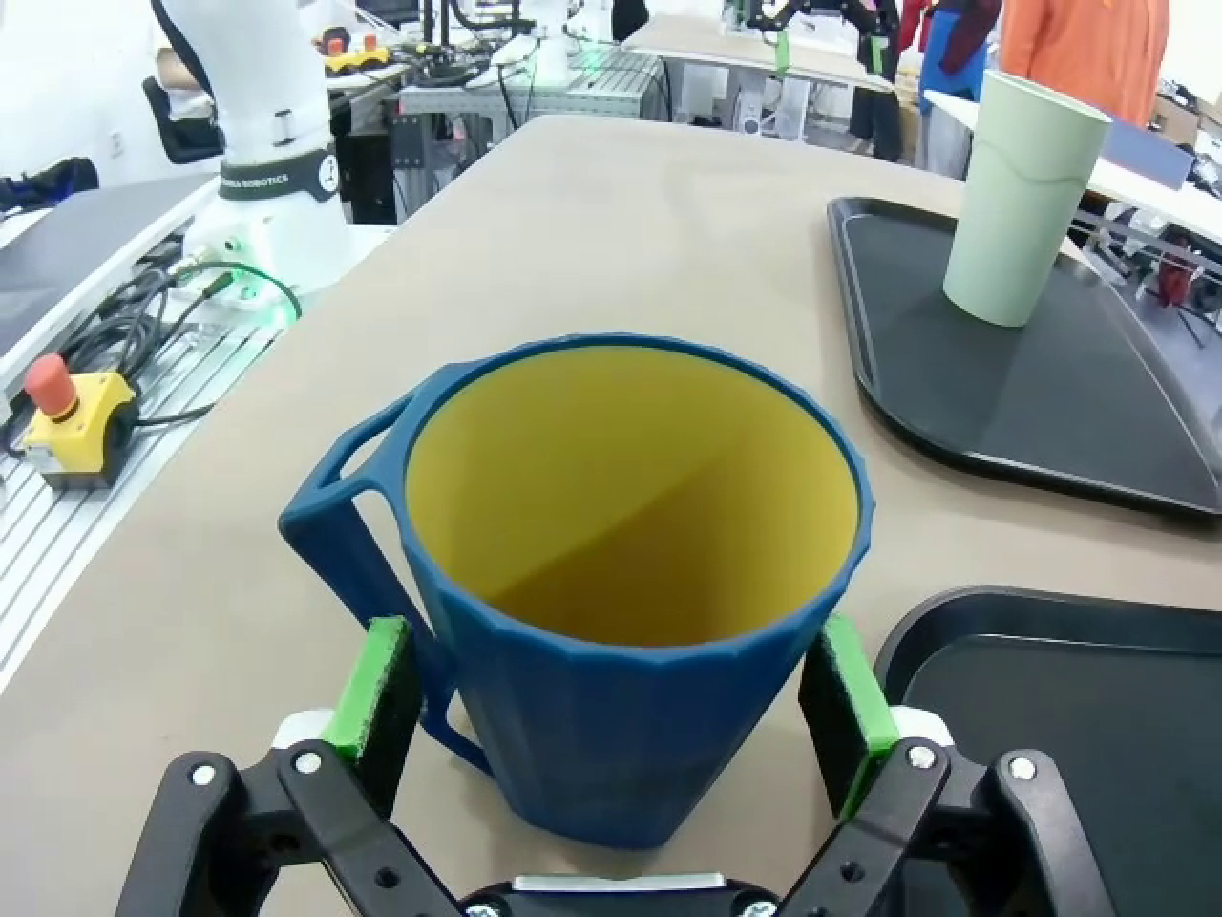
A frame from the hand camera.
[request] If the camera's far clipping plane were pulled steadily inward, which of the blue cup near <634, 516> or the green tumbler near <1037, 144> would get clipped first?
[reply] The green tumbler.
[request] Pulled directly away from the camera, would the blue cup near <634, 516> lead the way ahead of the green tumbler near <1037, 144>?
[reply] No.
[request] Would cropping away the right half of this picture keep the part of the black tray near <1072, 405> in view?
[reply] No.
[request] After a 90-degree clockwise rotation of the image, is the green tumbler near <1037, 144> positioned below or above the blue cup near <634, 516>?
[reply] Below.
